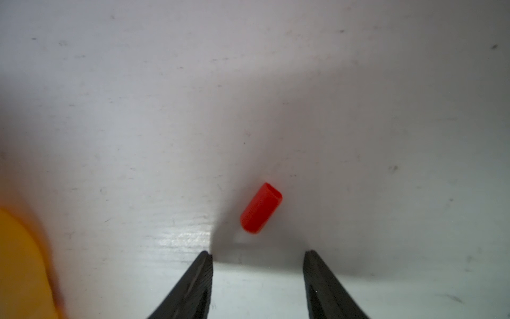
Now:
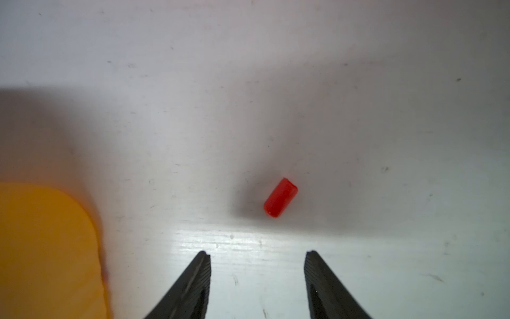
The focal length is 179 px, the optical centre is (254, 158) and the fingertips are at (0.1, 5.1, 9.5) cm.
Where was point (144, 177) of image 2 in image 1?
[93, 185]
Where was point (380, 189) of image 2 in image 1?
[386, 194]
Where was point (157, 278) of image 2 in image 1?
[120, 302]
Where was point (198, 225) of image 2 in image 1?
[163, 241]
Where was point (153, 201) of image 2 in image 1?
[108, 214]
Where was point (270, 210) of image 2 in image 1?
[248, 224]
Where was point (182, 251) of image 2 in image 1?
[148, 272]
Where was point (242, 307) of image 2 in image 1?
out of view
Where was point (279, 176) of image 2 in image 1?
[260, 181]
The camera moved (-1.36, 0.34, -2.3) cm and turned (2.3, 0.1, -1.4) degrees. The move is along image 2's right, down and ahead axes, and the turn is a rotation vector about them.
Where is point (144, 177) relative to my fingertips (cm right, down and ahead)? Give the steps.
In image 1: (93, 185)
Lens distortion: small
Corrected for the turn = (93, 185) rotated by (-2.3, -0.1, 1.4) degrees = (91, 188)
Parallax in x = 91 - 144 = -53 px
Pixels from centre = 91 - 254 = -163 px
Depth = (focal length * move right - pixels from centre * move ahead) / parallax = (179 * (-1.36) - (-163) * (-2.3)) / (-53) = (-243.44 - 374.9) / (-53) = -618.34 / (-53) = 11.7 cm
Right of the camera = (x - centre x) * depth / focal length = (144 - 254) * 11.7 / 179 = -7.2 cm
Down from the camera = (y - centre y) * depth / focal length = (177 - 158) * 11.7 / 179 = 1.2 cm
From the fingertips = (right, down, depth) - fingertips = (-7.2, 1.2, 11.7) - (0.1, 5.1, 9.5) = (-7.3, -3.9, 2.2) cm
If I closed now, would that point be between the fingertips? no
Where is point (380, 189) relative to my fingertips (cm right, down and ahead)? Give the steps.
In image 1: (386, 194)
Lens distortion: small
Corrected for the turn = (386, 194) rotated by (-2.3, -0.1, 1.4) degrees = (386, 205)
Parallax in y = 205 - 189 = 16 px
Pixels from centre = 205 - 158 = 47 px
Depth = (focal length * move down - pixels from centre * move ahead) / parallax = (179 * 0.34 - 47 * (-2.3)) / 16 = (60.86 - (-108.1)) / 16 = 168.96 / 16 = 10.6 cm
Right of the camera = (x - centre x) * depth / focal length = (380 - 254) * 10.6 / 179 = 7.5 cm
Down from the camera = (y - centre y) * depth / focal length = (189 - 158) * 10.6 / 179 = 1.8 cm
From the fingertips = (right, down, depth) - fingertips = (7.5, 1.8, 10.6) - (0.1, 5.1, 9.5) = (7.4, -3.3, 1.1) cm
If I closed now, would that point be between the fingertips? no
